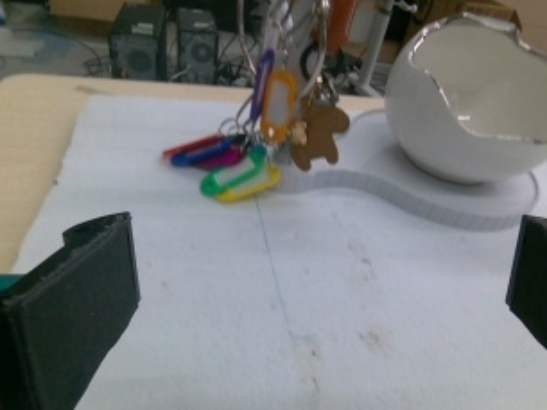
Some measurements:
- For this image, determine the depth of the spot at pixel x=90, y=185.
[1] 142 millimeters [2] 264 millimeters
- 2
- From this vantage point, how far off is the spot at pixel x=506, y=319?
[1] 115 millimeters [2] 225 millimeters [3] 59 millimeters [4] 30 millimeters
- 2
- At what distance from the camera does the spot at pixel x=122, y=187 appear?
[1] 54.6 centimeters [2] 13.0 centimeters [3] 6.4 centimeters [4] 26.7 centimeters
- 4
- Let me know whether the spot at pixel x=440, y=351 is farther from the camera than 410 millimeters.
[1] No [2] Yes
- 1
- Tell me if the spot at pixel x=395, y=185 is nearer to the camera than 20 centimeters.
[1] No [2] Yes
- 1
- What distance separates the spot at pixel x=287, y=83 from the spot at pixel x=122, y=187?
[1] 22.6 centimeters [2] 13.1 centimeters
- 2
